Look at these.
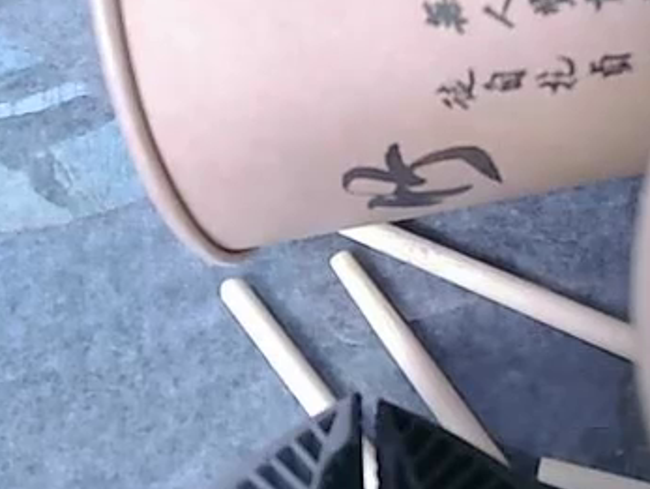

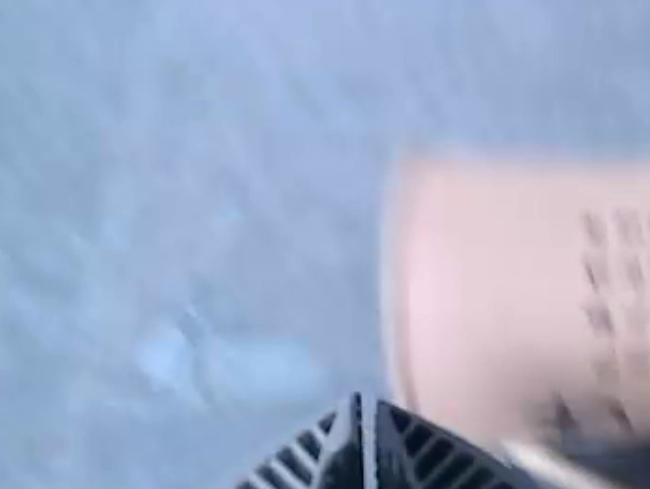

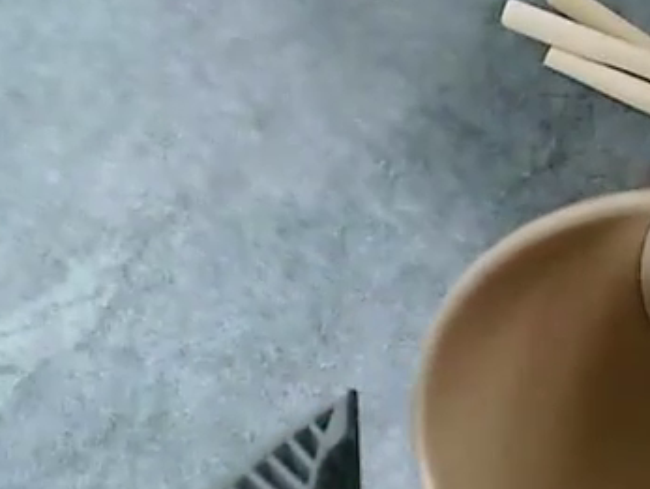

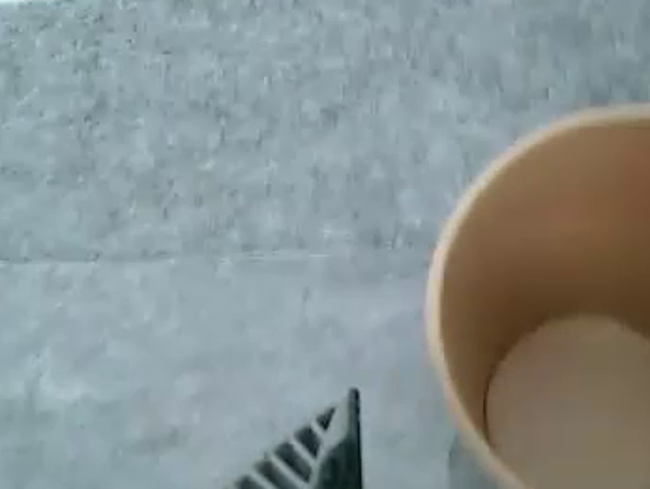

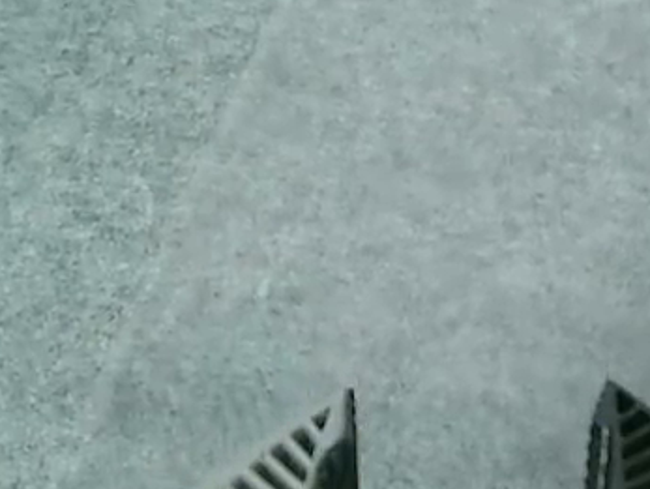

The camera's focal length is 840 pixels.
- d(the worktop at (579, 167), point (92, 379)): 19.4 cm
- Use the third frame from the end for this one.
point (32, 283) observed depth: 23.1 cm
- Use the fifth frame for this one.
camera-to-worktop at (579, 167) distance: 31.9 cm
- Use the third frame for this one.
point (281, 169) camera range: 20.5 cm
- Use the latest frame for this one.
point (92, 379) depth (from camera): 30.3 cm
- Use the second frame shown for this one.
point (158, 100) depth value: 34.6 cm
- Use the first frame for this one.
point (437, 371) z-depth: 15.4 cm
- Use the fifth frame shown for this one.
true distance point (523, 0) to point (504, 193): 9.3 cm
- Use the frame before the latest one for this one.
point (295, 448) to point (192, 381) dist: 12.6 cm
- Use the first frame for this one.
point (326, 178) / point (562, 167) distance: 3.3 cm
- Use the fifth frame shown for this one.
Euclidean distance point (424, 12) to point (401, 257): 11.4 cm
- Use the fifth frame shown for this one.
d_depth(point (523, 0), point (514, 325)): 6.1 cm
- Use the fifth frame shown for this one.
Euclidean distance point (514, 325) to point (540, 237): 3.7 cm
